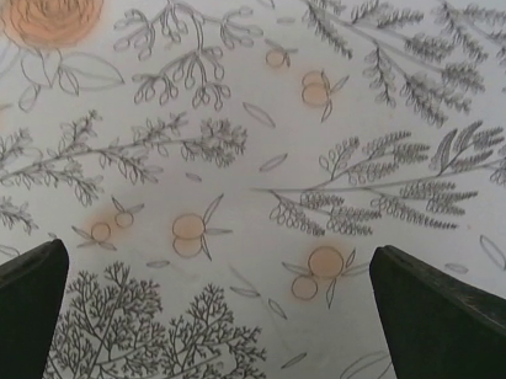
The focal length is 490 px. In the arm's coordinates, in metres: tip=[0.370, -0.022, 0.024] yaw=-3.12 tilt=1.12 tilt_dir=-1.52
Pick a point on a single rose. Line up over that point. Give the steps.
Single rose: pixel (51, 4)
Spot straight below the gripper: (221, 261)
Gap right in the image ≈ -0.067 m
Gap up in the image ≈ 0.099 m
Image right, in the arm's axes = (cos(yaw), sin(yaw)) = (cos(-3.12), sin(-3.12)) = (-1.000, -0.022)
Image up, in the arm's axes = (-sin(yaw), cos(yaw)) = (0.022, -1.000)
Move = gap right · image right + gap up · image up = -0.067 · (-1.000, -0.022) + 0.099 · (0.022, -1.000) = (0.069, -0.098) m
Target = tip + move = (0.370, -0.022) + (0.069, -0.098) = (0.439, -0.120) m
Distance to move = √(0.069² + (-0.098)²) = 0.120 m
Lined up to begin with (within 0.02 m)? 0.120 ≥ 0.02, so no
